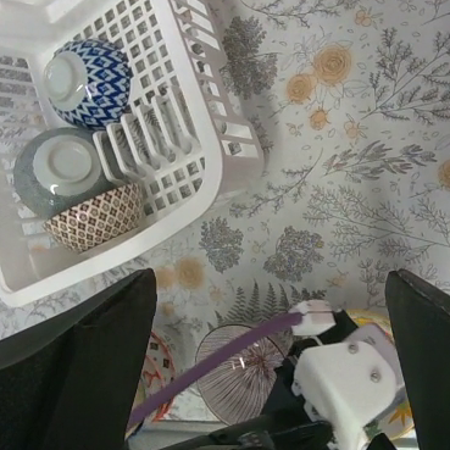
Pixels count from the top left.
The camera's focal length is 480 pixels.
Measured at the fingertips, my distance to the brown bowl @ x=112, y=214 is 390 mm.
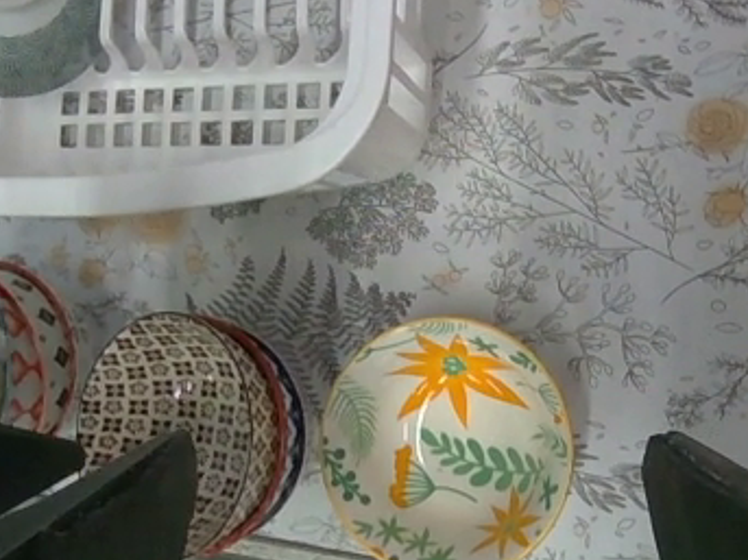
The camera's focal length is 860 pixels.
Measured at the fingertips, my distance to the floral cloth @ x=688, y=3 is 347 mm.
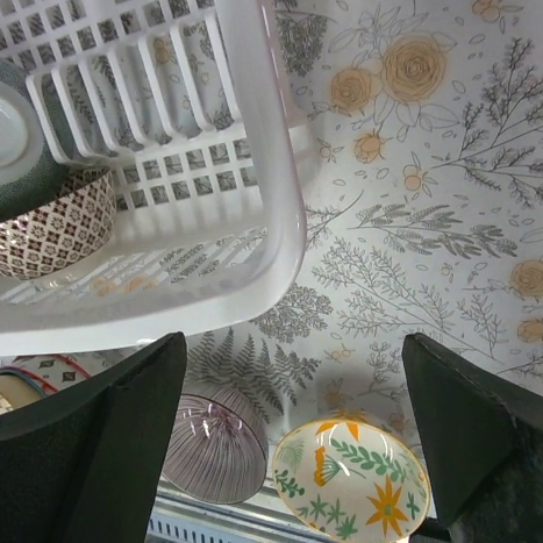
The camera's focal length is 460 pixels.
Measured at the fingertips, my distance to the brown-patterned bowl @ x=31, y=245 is 220 mm.
